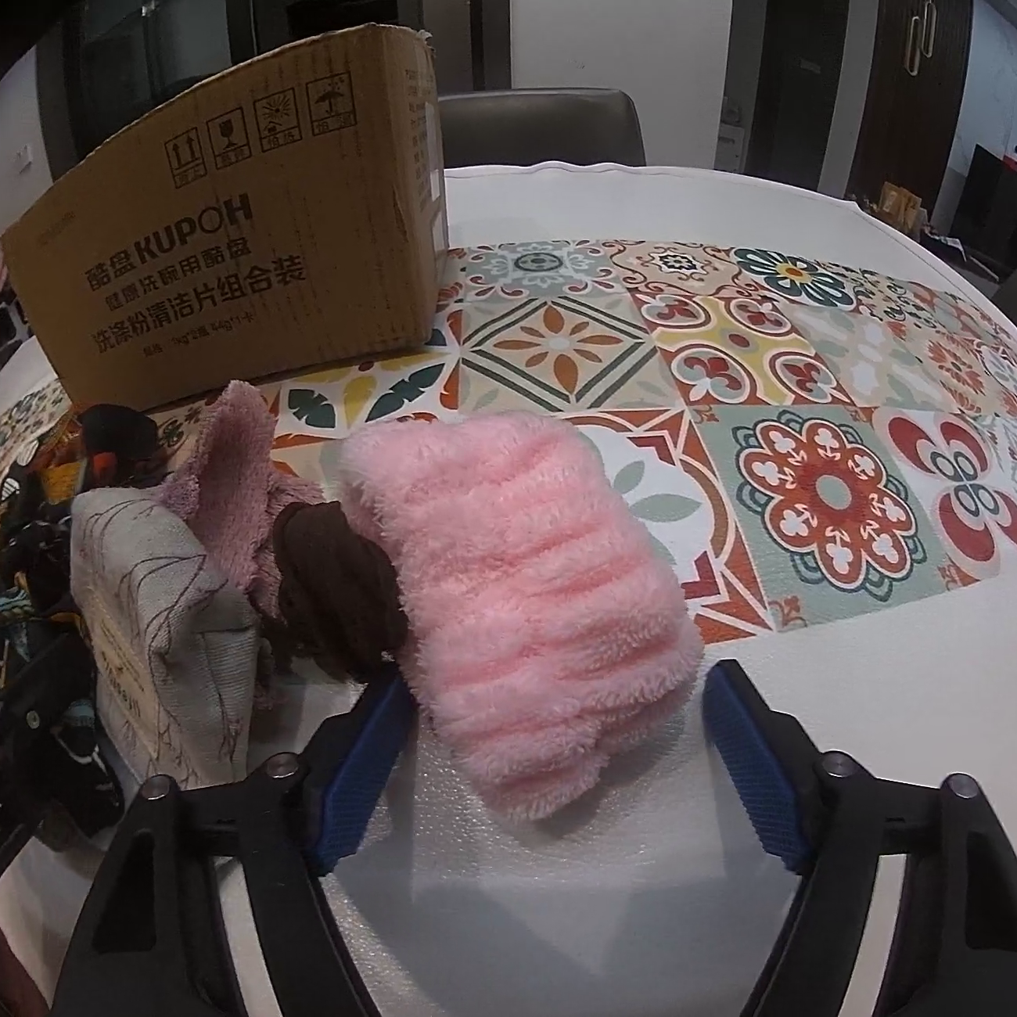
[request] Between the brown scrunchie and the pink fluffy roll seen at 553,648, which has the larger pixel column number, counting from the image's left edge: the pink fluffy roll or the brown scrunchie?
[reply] the pink fluffy roll
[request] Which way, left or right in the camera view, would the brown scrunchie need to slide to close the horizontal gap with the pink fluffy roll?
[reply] right
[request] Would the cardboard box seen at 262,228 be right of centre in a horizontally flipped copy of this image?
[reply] yes
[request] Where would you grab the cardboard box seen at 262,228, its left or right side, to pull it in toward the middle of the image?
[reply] right
